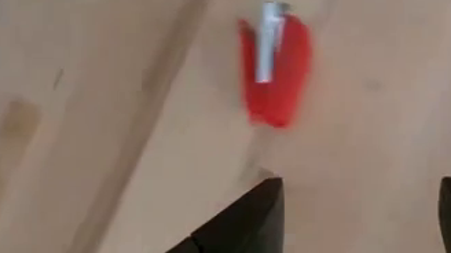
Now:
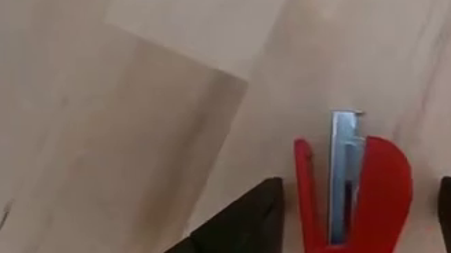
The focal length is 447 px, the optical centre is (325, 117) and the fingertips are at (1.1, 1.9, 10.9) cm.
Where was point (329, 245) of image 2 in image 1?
[259, 80]
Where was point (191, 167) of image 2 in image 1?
[176, 49]
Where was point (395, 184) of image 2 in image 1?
[304, 48]
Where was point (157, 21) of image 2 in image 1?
out of view
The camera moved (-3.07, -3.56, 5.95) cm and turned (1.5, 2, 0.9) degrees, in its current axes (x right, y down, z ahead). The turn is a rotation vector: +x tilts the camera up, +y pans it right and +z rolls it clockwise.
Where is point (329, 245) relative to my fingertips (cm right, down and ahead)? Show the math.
In image 1: (259, 80)
Lens distortion: small
With the camera's turn undone = (259, 80) rotated by (-1.5, -2, -0.9) degrees = (243, 93)
Shift in y = 93 − 245 = -152 px
Pixels from centre = 93 − 117 = -24 px
Depth = (focal length × move down − pixels from centre × move ahead) ÷ shift = (447 × (-3.56) − (-24) × 5.95) ÷ (-152) = (-1591.32 − (-142.8)) ÷ (-152) = -1448.52 ÷ (-152) = 9.5 cm
Right of the camera = (x − centre x) × depth ÷ focal length = (329 − 325) × 9.5 ÷ 447 = 0.1 cm
Down from the camera = (y − centre y) × depth ÷ focal length = (245 − 117) × 9.5 ÷ 447 = 2.7 cm
Offset = (right, down, depth) − fingertips = (0.1, 2.7, 9.5) − (1.1, 1.9, 10.9) = (-1.0, 0.8, -1.4) cm
Would closing now pinch that exact spot? yes
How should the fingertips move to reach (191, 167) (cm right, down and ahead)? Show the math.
In image 1: (176, 49)
Lens distortion: small
With the camera's turn undone = (176, 49) rotated by (-1.5, -2, -0.9) degrees = (158, 63)
Shift in y = 63 − 167 = -104 px
Pixels from centre = 63 − 117 = -54 px
Depth = (focal length × move down − pixels from centre × move ahead) ÷ shift = (447 × (-3.56) − (-54) × 5.95) ÷ (-104) = (-1591.32 − (-321.3)) ÷ (-104) = -1270.02 ÷ (-104) = 12.2 cm
Right of the camera = (x − centre x) × depth ÷ focal length = (191 − 325) × 12.2 ÷ 447 = -3.7 cm
Down from the camera = (y − centre y) × depth ÷ focal length = (167 − 117) × 12.2 ÷ 447 = 1.4 cm
Offset = (right, down, depth) − fingertips = (-3.7, 1.4, 12.2) − (1.1, 1.9, 10.9) = (-4.8, -0.5, 1.3) cm
Would closing now pinch that exact spot? maybe
